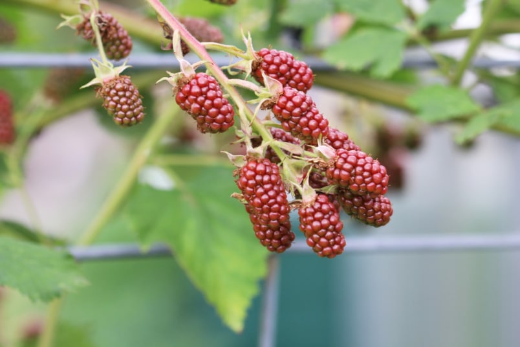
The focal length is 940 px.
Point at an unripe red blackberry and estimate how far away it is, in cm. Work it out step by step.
Position in the image: (266, 203)
Endpoints: (251, 158), (281, 252)
Size in the image = sqrt((281 - 251)^2 + (252 - 158)^2) = 99 px
Real size: about 3.1 cm
Distance = focal length * real size / size in the image = 940 * 3.1 / 99 = 29.4 cm
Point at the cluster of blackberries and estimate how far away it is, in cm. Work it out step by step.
Position in the image: (325, 175)
Endpoints: (264, 48), (344, 246)
Size in the image = sqrt((344 - 264)^2 + (246 - 48)^2) = 214 px
Real size: about 6.8 cm
Distance = focal length * real size / size in the image = 940 * 6.8 / 214 = 29.9 cm
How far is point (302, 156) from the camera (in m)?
0.307
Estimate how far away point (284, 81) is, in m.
0.308
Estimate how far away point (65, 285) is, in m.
0.397
